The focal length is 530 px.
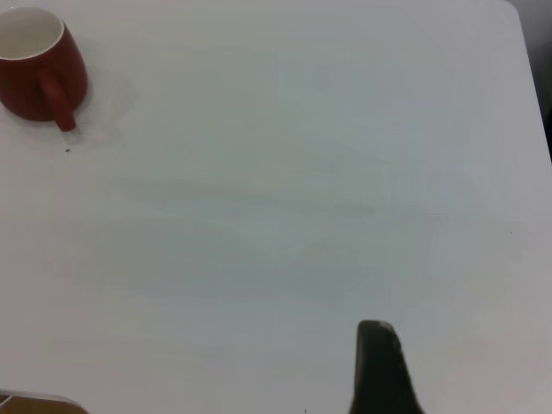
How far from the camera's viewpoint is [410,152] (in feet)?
1.901

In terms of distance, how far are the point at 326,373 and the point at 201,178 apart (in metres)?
0.228

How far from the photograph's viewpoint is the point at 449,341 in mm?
477

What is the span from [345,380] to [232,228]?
0.574ft

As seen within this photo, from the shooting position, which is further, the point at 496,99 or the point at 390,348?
the point at 496,99

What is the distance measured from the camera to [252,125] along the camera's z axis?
0.588 m

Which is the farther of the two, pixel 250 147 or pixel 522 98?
pixel 522 98

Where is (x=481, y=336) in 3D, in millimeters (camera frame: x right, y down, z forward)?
(182, 115, 481)

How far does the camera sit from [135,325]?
470 millimetres

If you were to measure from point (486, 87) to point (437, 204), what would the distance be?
180mm

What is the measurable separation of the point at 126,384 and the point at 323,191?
0.851 ft

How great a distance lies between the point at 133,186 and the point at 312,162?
18.6 centimetres

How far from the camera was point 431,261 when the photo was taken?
516 millimetres

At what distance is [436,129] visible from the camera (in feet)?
1.962

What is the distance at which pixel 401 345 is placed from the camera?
18.61 inches

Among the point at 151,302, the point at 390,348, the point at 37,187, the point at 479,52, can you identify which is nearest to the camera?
the point at 390,348

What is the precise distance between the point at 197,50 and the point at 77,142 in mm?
181

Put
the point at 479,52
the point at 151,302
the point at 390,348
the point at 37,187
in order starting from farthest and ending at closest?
the point at 479,52
the point at 37,187
the point at 151,302
the point at 390,348

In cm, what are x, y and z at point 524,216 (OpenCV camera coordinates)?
(25.0, 0.9, 54.6)

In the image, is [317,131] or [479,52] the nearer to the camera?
[317,131]

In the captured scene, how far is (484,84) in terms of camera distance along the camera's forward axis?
63.6 cm

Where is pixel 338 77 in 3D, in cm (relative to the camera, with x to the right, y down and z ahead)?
(7.3, -15.2, 63.0)

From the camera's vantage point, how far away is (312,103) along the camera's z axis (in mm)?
608
